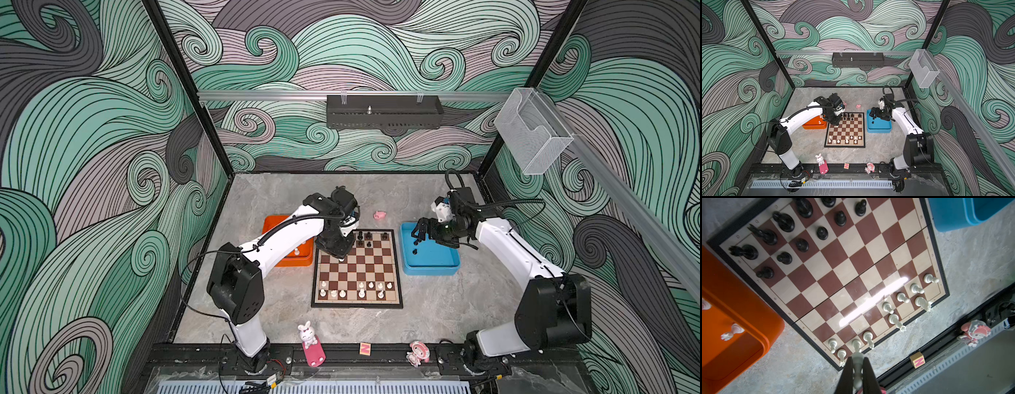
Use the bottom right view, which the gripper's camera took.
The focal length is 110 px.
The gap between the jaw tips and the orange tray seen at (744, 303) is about 170 mm.
